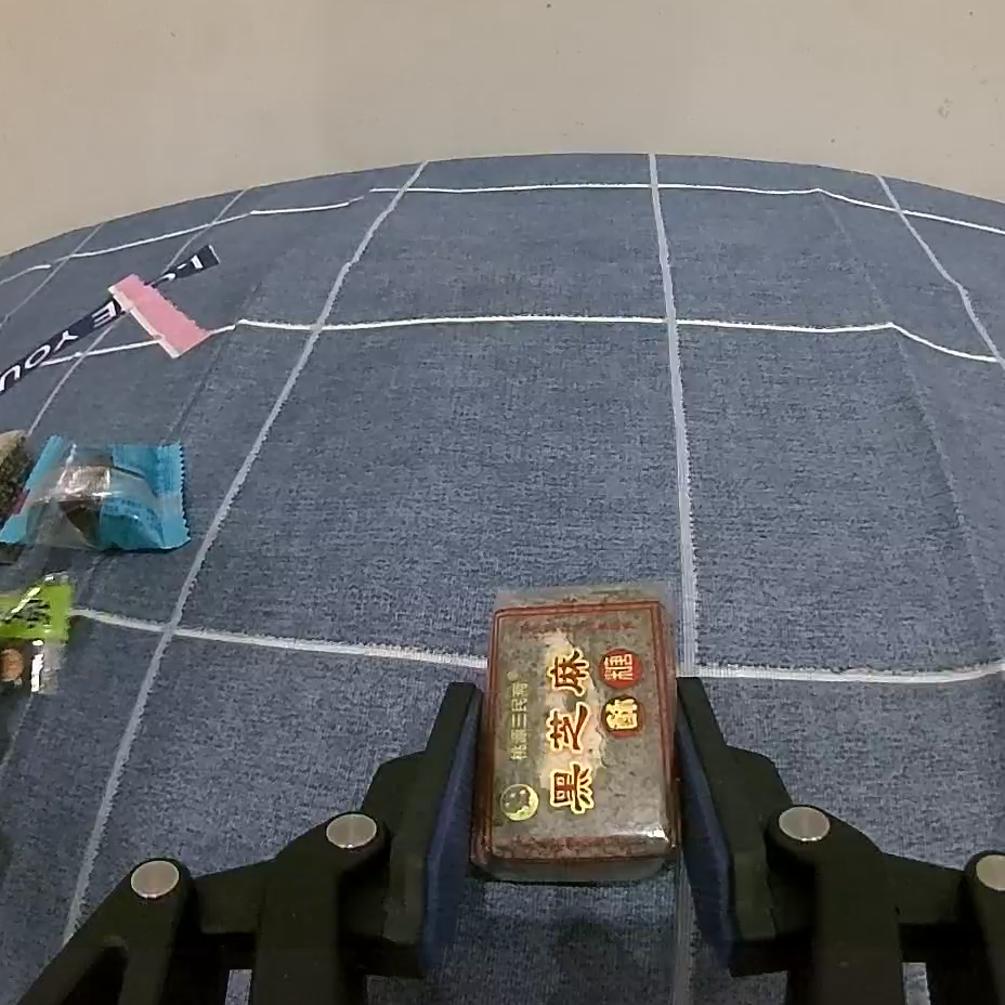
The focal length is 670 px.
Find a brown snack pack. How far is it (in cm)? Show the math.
Location: (574, 781)
Edges: (482, 734), (673, 734)
Apparent size = 673 - 482 = 191 px
True size ≈ 3.1 cm
Depth = focal length × true size / apparent size = 670 × 3.1 / 191 = 10.9 cm
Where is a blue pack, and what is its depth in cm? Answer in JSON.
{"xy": [87, 493], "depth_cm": 14.8}
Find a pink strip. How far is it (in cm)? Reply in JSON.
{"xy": [135, 297], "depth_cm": 26.4}
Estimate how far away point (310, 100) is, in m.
0.30
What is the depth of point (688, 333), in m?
0.21
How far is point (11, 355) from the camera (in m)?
0.25
